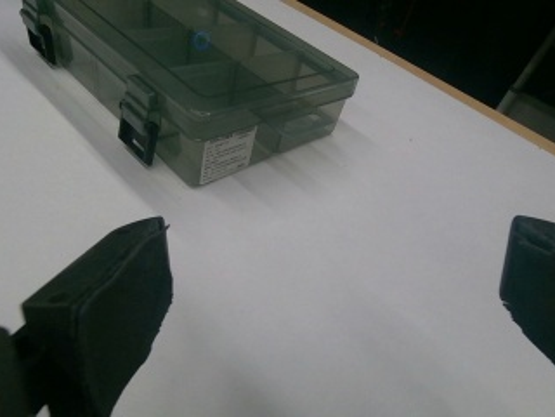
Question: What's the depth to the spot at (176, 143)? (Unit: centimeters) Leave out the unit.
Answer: 19.3

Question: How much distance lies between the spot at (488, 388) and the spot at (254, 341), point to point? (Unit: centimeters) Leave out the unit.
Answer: 10.3

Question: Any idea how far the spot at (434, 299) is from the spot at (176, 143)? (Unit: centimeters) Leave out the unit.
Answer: 15.2

